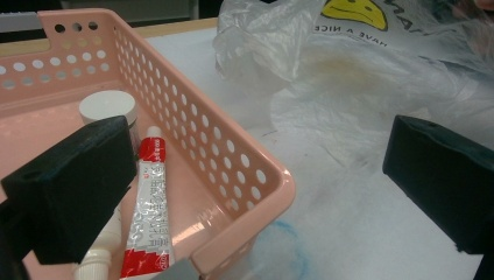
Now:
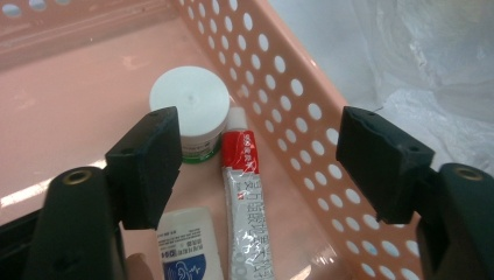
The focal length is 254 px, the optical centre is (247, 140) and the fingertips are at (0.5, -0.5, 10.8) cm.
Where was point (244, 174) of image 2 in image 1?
[152, 163]
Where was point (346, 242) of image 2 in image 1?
[229, 202]
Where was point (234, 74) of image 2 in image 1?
[154, 108]
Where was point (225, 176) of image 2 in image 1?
[137, 165]
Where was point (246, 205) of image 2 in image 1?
[150, 182]
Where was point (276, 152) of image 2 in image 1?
[180, 150]
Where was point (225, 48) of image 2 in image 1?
[153, 99]
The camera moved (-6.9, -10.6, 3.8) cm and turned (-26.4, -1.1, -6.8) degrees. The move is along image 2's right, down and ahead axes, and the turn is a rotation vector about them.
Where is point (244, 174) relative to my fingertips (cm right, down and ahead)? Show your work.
Same point in image 1: (152, 163)
Lens distortion: small
Corrected for the turn = (152, 163) rotated by (26.4, 1.1, 6.8) degrees = (156, 29)
Shift in y = 29 - 174 = -145 px
Pixels from centre = 29 - 140 = -111 px
Depth = (focal length * move down - pixels from centre * move ahead) / shift = (254 * (-10.6) - (-111) * 3.8) / (-145) = (-2692.4 - (-421.8)) / (-145) = -2270.6 / (-145) = 15.7 cm
Right of the camera = (x - centre x) * depth / focal length = (244 - 247) * 15.7 / 254 = -0.2 cm
Down from the camera = (y - centre y) * depth / focal length = (174 - 140) * 15.7 / 254 = 2.1 cm
Offset = (right, down, depth) - fingertips = (-0.2, 2.1, 15.7) - (0.5, -0.5, 10.8) = (-0.7, 2.6, 4.9) cm
If I closed now, would that point be between the fingertips? no
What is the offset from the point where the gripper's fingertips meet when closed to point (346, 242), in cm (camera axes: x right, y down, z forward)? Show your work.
Same point in image 1: (229, 202)
Lens distortion: small
Corrected for the turn = (229, 202) rotated by (26.4, 1.1, 6.8) degrees = (234, 81)
Shift in y = 81 - 242 = -161 px
Pixels from centre = 81 - 140 = -59 px
Depth = (focal length * move down - pixels from centre * move ahead) / shift = (254 * (-10.6) - (-59) * 3.8) / (-161) = (-2692.4 - (-224.2)) / (-161) = -2468.2 / (-161) = 15.3 cm
Right of the camera = (x - centre x) * depth / focal length = (346 - 247) * 15.3 / 254 = 6.0 cm
Down from the camera = (y - centre y) * depth / focal length = (242 - 140) * 15.3 / 254 = 6.1 cm
Offset = (right, down, depth) - fingertips = (6.0, 6.1, 15.3) - (0.5, -0.5, 10.8) = (5.5, 6.6, 4.5) cm
If I closed now, would that point be between the fingertips? no
